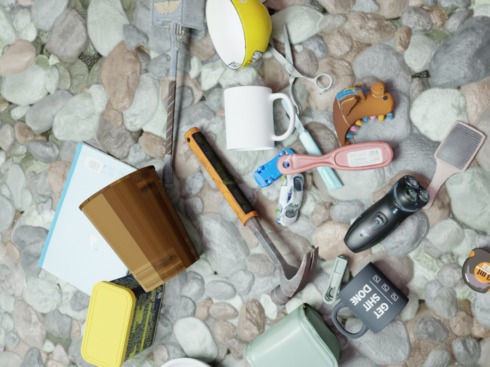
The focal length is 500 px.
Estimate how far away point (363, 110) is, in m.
0.707
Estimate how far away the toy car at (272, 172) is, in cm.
79.9
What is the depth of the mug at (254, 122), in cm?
76.6
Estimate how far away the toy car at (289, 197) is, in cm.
77.3
